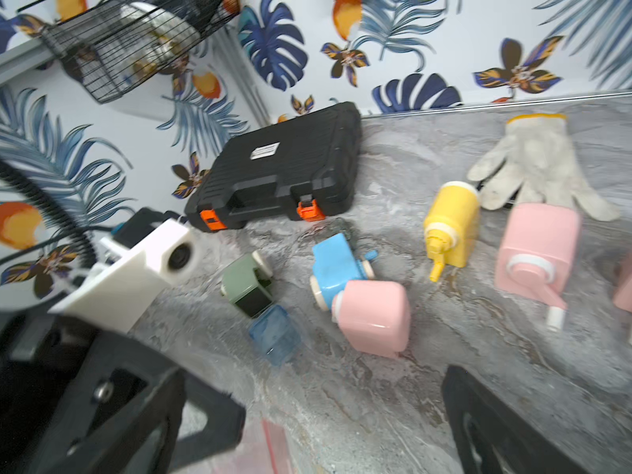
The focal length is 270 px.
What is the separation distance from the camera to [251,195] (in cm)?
54.8

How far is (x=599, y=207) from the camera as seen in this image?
0.320 m

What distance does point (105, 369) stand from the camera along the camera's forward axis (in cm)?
13.2

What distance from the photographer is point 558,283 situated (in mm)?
250

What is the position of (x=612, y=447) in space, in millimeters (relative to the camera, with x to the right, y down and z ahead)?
(232, 154, 210)

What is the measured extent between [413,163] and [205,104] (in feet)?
1.998

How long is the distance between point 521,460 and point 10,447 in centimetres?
18.6

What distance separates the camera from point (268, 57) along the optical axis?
2.401 ft

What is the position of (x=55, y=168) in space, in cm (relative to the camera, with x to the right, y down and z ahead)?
(-52.8, -13.0, 53.9)

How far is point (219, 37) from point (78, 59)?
1.175ft

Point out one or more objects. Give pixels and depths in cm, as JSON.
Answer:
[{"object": "counter", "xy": [524, 370], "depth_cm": 25.9}]

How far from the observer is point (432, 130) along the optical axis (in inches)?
21.60

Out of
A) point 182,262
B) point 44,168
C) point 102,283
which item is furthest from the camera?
point 44,168

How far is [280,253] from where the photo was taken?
488mm

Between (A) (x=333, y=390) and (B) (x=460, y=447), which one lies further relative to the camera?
(A) (x=333, y=390)

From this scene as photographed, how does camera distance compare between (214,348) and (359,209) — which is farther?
(359,209)

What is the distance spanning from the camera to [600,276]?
283 millimetres

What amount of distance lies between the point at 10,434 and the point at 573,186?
52.7 centimetres
